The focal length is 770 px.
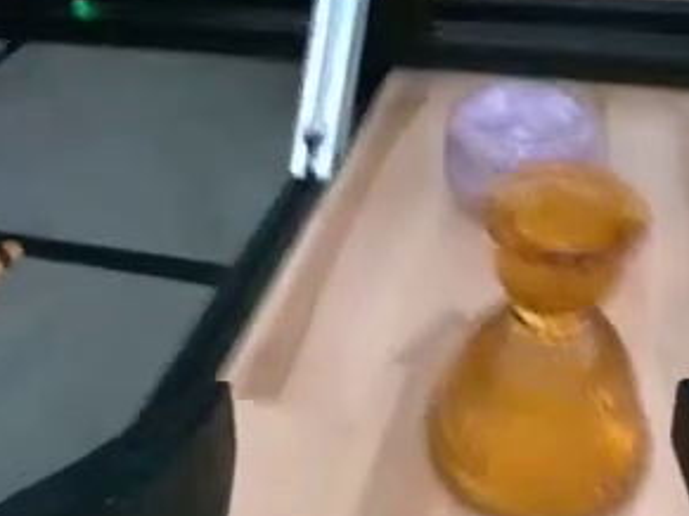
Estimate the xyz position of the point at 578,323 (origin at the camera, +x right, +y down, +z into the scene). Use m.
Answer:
(0.062, 0.017, 0.197)

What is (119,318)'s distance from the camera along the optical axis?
153.2cm

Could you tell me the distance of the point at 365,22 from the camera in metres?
0.378

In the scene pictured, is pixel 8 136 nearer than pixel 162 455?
No

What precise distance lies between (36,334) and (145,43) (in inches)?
46.27

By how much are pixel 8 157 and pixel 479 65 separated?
1858mm

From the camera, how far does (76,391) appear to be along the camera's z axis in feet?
4.583

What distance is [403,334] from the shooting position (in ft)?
0.909

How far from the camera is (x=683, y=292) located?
0.917ft

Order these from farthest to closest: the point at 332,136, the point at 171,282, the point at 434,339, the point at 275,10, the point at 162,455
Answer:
the point at 171,282
the point at 275,10
the point at 332,136
the point at 434,339
the point at 162,455

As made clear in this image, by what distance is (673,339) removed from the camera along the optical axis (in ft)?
0.858

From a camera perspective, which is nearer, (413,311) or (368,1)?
(413,311)

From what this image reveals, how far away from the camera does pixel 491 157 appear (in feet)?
0.991

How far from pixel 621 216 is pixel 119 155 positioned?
1.922 meters

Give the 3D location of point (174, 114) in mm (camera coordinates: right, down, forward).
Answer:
(-451, -381, 2113)

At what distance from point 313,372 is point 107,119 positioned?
2002 mm

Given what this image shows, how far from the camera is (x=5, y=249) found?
1.740m

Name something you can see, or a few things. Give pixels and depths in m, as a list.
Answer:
- amber candle (541, 353): 0.204 m
